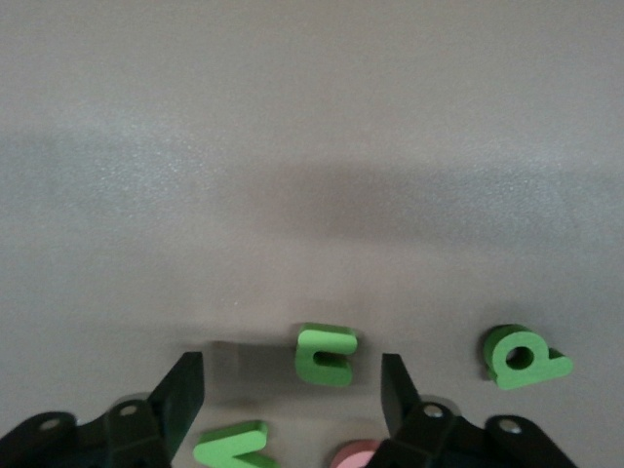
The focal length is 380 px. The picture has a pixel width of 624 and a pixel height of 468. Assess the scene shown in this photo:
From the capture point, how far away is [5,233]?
15.2cm

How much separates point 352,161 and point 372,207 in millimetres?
20

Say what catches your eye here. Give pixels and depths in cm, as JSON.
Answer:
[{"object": "brown desk", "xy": [313, 146], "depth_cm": 15.0}, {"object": "pink letter", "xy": [353, 454], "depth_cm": 16.1}, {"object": "small chunky green toy letter", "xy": [327, 355], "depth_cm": 16.3}, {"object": "green p-shaped letter", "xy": [523, 359], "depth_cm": 16.1}]

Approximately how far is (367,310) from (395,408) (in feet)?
0.142

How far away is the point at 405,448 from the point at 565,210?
0.123 meters

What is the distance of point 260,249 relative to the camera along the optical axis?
6.11 inches

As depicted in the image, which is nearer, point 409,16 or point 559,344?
point 409,16

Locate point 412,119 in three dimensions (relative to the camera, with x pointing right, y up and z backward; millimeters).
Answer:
(39, 47, -149)

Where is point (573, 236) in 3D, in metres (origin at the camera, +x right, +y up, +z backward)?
(0.108, 0.001, -0.157)

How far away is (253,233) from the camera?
0.154 metres

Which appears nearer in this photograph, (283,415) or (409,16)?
(409,16)

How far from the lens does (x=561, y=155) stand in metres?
0.152

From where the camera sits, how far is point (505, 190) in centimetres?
15.3

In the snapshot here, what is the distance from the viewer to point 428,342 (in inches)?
6.40

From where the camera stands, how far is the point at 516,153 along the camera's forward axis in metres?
0.151

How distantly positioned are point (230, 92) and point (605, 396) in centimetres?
20.8

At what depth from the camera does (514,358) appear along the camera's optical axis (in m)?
0.163
